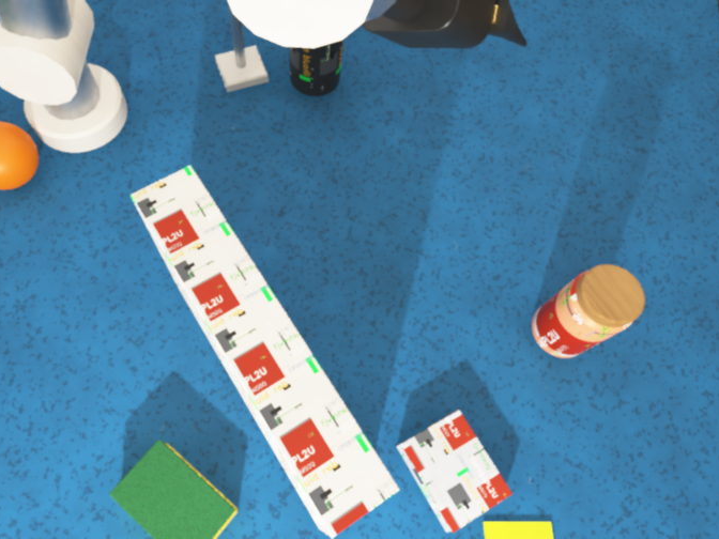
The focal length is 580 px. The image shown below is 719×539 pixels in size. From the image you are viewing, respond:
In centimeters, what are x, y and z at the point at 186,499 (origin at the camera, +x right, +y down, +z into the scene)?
(-15.7, 20.9, 51.4)

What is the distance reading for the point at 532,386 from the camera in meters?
0.628

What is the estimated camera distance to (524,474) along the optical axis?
591 mm

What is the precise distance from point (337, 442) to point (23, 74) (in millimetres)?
489

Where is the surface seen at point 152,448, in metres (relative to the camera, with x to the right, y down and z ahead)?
(-0.194, 0.168, 0.528)

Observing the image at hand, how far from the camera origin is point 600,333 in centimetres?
55.4

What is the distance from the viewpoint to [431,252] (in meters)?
0.677

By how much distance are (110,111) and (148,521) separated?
1.497 ft

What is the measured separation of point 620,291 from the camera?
54.5 cm

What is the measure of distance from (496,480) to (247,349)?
0.300m

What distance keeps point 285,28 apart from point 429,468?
411mm

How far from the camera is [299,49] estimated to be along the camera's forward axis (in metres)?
0.675

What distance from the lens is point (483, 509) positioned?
547 mm

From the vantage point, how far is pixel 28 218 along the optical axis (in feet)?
2.104

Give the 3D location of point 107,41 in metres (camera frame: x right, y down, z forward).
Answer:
(-0.337, -0.305, 0.751)

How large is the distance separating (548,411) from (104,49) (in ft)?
2.311

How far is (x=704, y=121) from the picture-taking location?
2.605ft
